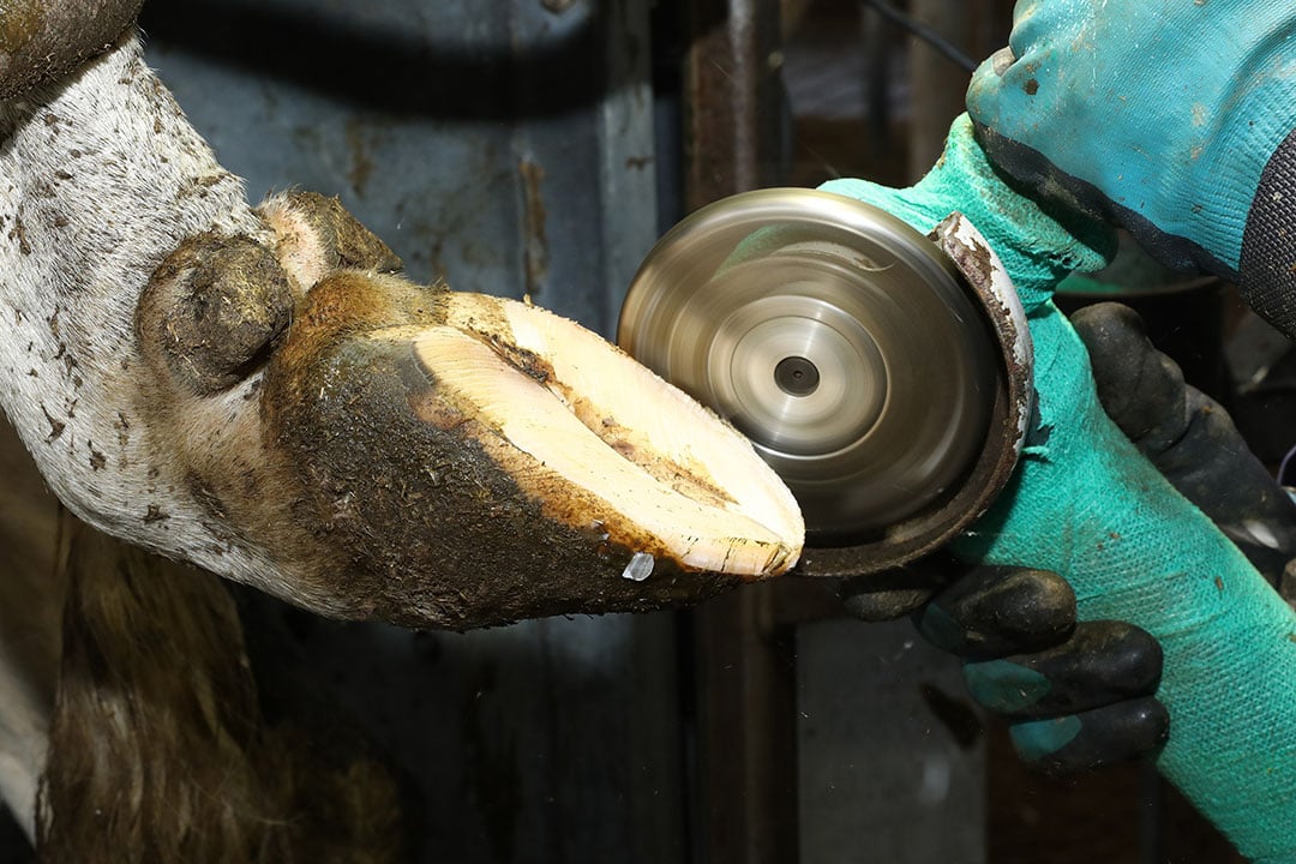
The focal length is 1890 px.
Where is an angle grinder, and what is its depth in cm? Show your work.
Pixel: (846, 360)
Endpoints: (679, 225), (999, 489)
Apparent size = √((999 - 679)² + (489 - 225)²) = 415 px
True size ≈ 12.5 cm
Distance = focal length · true size / apparent size = 1890 · 12.5 / 415 = 56.9 cm
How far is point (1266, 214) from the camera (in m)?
0.509
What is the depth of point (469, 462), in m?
0.458
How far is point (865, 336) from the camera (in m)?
0.568
